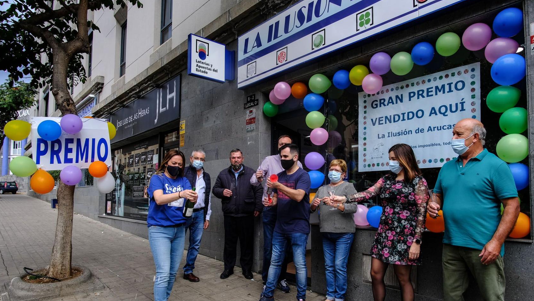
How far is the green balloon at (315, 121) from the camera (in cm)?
488.7
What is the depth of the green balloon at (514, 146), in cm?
303.7
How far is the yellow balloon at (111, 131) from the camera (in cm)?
521.9
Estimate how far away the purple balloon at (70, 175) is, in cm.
445.7
